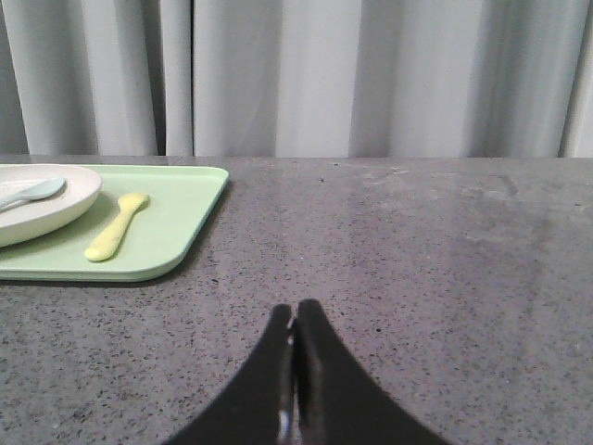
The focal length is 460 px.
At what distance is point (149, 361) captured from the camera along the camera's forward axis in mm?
257

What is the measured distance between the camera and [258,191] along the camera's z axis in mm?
530

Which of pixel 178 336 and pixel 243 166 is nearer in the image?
pixel 178 336

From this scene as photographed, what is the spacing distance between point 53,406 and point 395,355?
0.590 feet

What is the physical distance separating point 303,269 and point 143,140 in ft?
1.42

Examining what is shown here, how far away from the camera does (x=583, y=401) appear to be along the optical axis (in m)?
0.23

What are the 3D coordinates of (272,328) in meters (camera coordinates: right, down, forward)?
(-0.004, 0.025, 0.098)

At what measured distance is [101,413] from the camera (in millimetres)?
223

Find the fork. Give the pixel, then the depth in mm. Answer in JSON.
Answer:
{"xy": [117, 227], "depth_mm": 411}

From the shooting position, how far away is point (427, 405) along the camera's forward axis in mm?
227

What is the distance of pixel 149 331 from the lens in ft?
0.93

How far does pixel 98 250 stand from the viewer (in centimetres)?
36.4

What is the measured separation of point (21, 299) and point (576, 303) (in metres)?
0.38

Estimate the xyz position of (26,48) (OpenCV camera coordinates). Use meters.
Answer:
(-0.372, -0.227, 0.640)

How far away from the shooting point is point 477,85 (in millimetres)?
640

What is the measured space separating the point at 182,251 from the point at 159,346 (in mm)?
94

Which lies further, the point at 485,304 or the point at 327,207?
the point at 327,207

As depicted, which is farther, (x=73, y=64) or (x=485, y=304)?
(x=73, y=64)
